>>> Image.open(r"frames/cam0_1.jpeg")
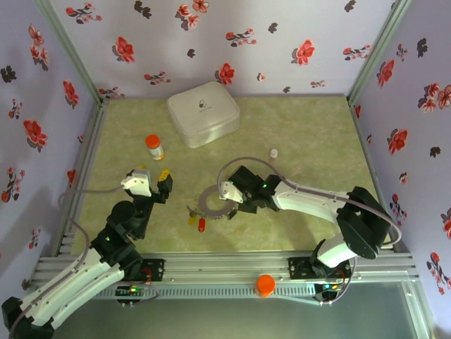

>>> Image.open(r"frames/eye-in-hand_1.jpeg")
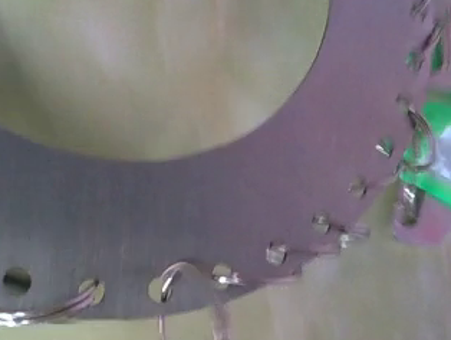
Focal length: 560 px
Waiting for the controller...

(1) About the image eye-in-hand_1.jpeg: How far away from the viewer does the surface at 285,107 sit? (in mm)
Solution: 138
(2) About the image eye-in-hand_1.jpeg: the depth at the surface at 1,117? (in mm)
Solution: 128
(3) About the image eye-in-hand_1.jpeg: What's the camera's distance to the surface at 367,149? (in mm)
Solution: 141
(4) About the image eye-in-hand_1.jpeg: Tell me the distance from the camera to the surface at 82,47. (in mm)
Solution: 132
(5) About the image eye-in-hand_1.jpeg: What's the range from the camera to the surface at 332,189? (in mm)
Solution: 138
